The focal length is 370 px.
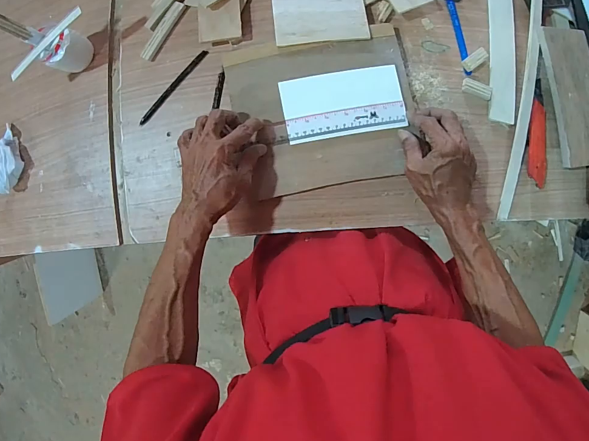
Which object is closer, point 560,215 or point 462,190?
point 462,190

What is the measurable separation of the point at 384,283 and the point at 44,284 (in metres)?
1.577

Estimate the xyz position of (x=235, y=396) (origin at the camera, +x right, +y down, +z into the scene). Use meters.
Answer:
(-0.045, 0.133, 0.258)

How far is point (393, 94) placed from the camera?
456 mm

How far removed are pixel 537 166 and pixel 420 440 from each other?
1.455 feet

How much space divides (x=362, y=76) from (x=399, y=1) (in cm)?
12.8

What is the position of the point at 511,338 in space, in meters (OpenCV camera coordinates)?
(0.227, 0.118, 0.328)

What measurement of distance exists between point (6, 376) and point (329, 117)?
2.101m

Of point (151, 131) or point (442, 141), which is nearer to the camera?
point (442, 141)

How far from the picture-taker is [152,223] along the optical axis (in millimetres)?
521

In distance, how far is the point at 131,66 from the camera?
493 mm

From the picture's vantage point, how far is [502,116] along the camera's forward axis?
46.6 cm

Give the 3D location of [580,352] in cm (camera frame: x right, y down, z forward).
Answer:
(130.9, 56.8, 125.1)

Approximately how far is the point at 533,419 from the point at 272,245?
1.386ft

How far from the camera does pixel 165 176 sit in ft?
1.688

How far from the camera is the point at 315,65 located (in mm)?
462

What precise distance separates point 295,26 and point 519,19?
0.351m

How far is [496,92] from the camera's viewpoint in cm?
46.1

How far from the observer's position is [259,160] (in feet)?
1.581

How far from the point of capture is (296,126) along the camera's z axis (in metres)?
0.470
